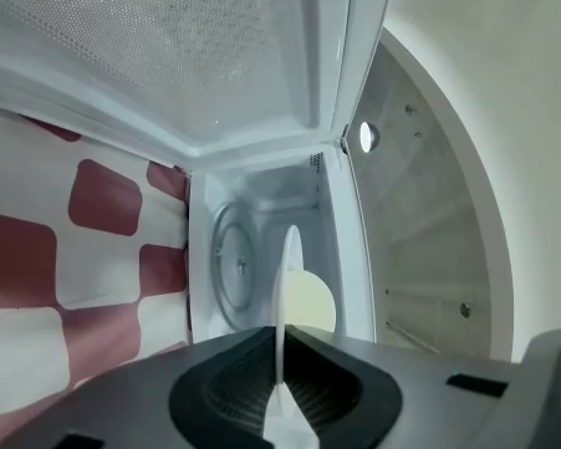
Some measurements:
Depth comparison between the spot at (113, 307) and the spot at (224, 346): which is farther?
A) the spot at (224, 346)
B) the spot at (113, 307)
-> B
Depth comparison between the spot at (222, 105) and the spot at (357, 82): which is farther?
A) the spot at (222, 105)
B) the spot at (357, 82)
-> A
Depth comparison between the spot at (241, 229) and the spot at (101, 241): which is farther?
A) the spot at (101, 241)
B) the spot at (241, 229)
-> B
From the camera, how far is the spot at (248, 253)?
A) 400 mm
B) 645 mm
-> A
